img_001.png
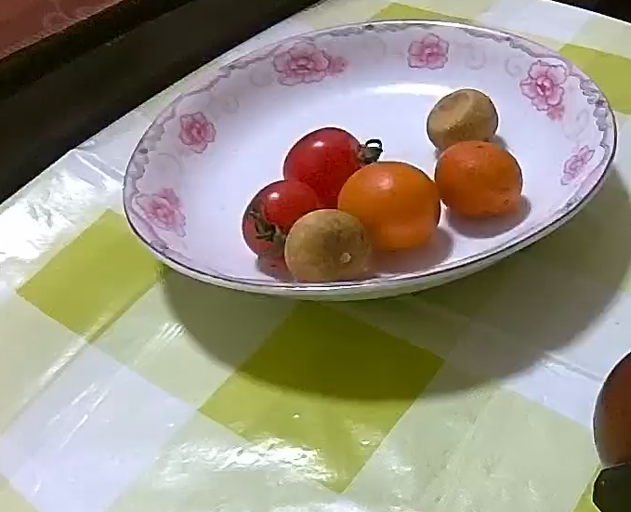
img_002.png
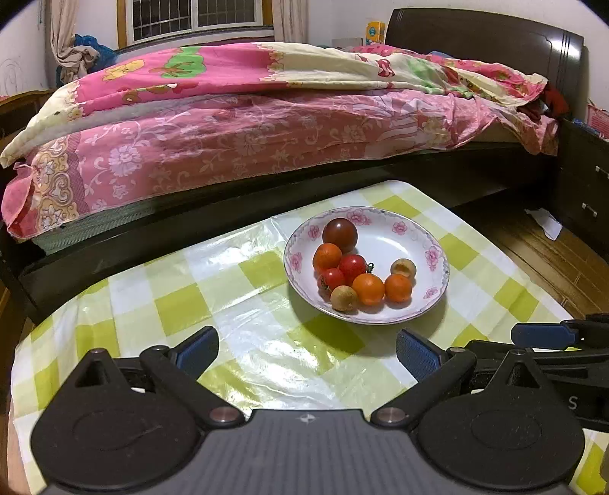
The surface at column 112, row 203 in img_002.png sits 11.4 inches from the camera.
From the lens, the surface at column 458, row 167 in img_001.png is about 9.1 inches away.
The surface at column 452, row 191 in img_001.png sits 9.1 inches from the camera.
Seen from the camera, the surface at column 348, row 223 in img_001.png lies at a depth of 8.3 inches.
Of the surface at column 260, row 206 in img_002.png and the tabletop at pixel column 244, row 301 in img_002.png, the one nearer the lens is the tabletop at pixel column 244, row 301 in img_002.png.
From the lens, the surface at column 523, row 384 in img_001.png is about 7.6 inches away.
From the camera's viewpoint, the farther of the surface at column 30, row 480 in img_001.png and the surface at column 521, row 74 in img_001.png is the surface at column 521, row 74 in img_001.png.
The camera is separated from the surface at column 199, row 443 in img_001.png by 7.8 inches.
